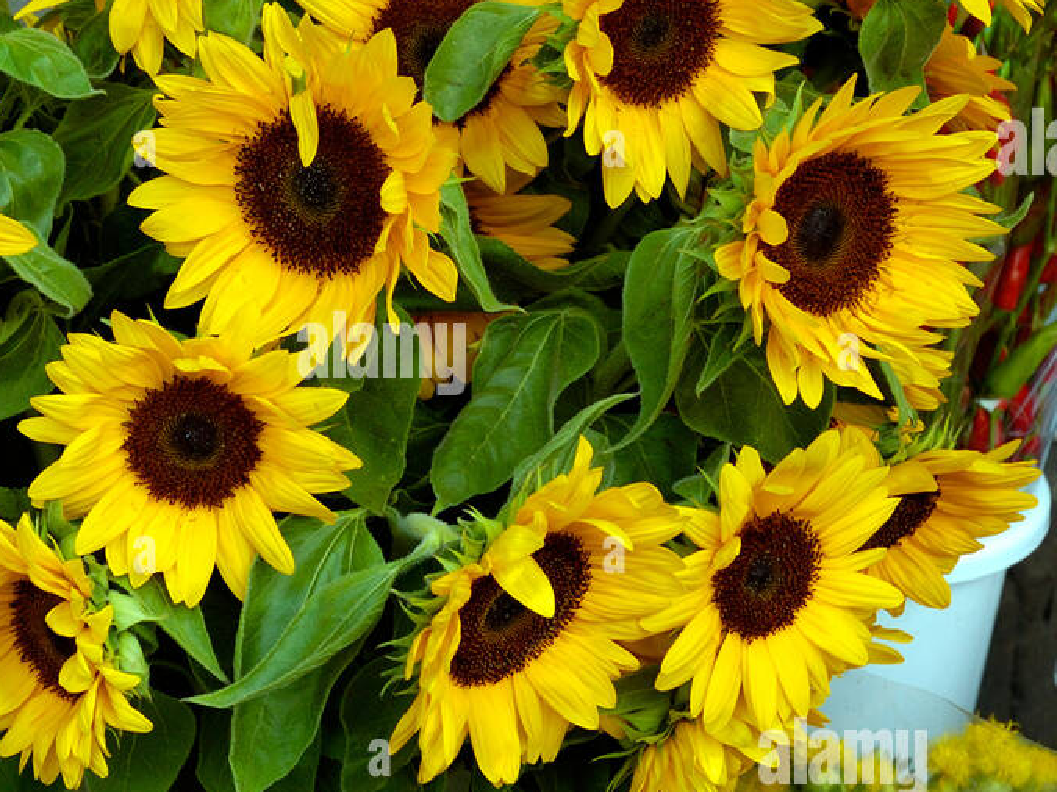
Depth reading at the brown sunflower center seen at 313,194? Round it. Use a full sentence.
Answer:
Seen from the camera, the brown sunflower center seen at 313,194 lies at a depth of 1.4 m.
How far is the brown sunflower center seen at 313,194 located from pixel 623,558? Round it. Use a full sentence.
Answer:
The brown sunflower center seen at 313,194 and pixel 623,558 sit about 0.2 m from each other.
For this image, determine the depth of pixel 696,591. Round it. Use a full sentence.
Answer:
From the viewpoint of this photo, pixel 696,591 is 1.4 m away.
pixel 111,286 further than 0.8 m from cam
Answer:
yes
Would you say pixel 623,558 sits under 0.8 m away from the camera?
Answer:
no
